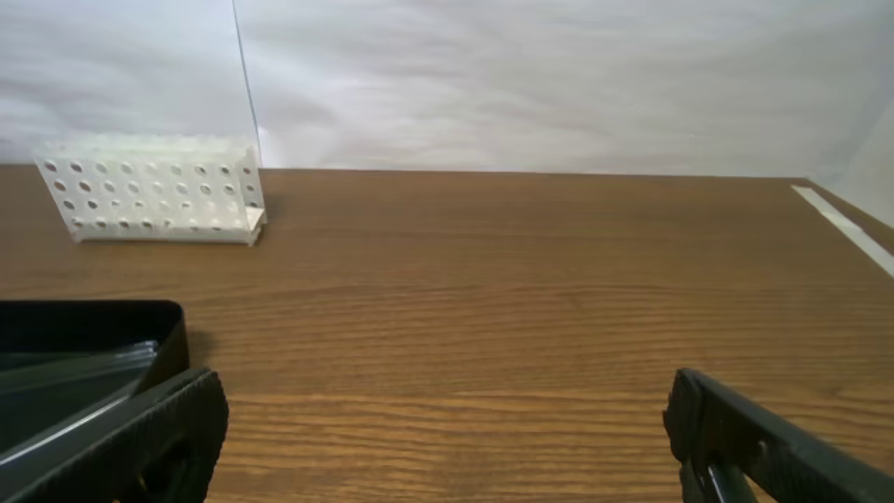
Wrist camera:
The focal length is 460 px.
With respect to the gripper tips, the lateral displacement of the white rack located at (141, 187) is 30.7 cm left.
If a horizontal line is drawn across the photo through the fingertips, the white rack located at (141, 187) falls above it.
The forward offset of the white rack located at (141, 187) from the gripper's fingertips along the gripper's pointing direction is 30.3 cm.
